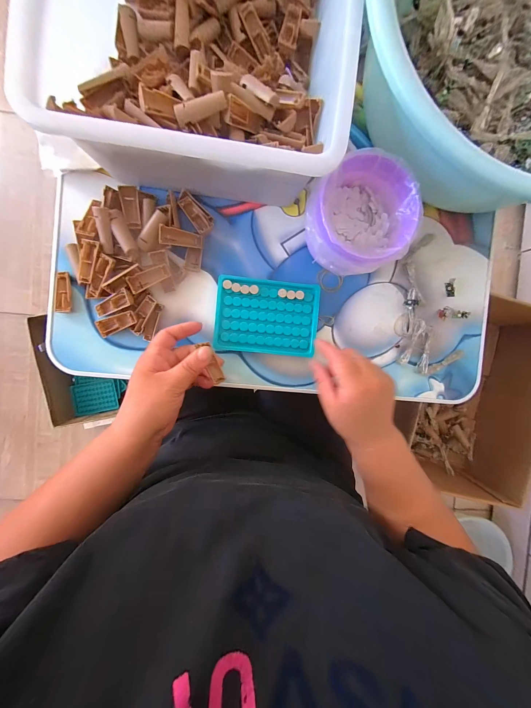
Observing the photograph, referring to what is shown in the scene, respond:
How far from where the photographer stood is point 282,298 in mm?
332

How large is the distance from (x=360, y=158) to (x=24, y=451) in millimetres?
1154

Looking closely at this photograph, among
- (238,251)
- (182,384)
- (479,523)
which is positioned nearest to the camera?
(182,384)

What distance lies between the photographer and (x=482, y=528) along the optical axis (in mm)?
922

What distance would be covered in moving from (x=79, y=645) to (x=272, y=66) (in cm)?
53.4

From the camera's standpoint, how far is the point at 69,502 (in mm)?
238

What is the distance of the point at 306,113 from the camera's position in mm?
273

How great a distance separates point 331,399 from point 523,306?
24.58 inches

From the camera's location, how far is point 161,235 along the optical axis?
30.2 centimetres

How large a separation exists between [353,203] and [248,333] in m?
0.202

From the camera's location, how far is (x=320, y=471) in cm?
33.2

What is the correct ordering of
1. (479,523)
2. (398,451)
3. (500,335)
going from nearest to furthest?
(398,451) → (500,335) → (479,523)

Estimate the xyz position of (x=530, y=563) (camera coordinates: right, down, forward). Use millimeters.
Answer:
(859, 679, 825)

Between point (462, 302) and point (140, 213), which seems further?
point (462, 302)

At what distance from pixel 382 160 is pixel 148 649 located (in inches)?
17.27

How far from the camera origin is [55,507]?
0.784 ft

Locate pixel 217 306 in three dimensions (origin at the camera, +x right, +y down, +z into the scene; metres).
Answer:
(-0.061, -0.061, 0.324)

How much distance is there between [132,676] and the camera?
0.143m

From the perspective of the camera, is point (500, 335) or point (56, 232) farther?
point (500, 335)

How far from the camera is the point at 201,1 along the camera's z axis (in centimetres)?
28.9

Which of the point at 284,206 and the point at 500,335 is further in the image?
the point at 500,335

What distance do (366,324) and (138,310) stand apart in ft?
0.987

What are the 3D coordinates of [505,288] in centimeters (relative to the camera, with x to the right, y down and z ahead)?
(88.6, -24.3, 93.8)
